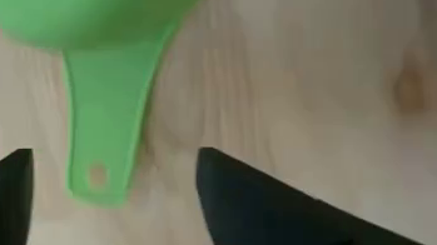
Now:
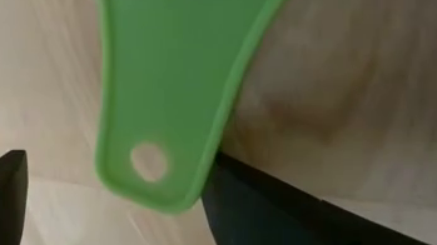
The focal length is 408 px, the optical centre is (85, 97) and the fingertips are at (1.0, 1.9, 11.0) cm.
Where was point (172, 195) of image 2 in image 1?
[112, 194]
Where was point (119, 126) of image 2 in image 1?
[79, 157]
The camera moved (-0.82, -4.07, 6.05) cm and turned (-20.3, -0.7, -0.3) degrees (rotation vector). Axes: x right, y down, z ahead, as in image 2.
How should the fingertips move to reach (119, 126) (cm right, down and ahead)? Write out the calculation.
In image 1: (79, 157)
Lens distortion: small
With the camera's turn undone = (79, 157) rotated by (20.3, 0.7, 0.3) degrees = (84, 11)
Parallax in y = 11 − 126 = -115 px
Pixels from centre = 11 − 97 = -86 px
Depth = (focal length × move down − pixels from centre × move ahead) / parallax = (408 × (-4.07) − (-86) × 6.05) / (-115) = (-1660.56 − (-520.3)) / (-115) = -1140.26 / (-115) = 9.9 cm
Right of the camera = (x − centre x) × depth / focal length = (119 − 85) × 9.9 / 408 = 0.8 cm
Down from the camera = (y − centre y) × depth / focal length = (126 − 97) × 9.9 / 408 = 0.7 cm
Offset = (right, down, depth) − fingertips = (0.8, 0.7, 9.9) − (1.0, 1.9, 11.0) = (-0.2, -1.2, -1.1) cm
If I closed now, would that point be between the fingertips? maybe
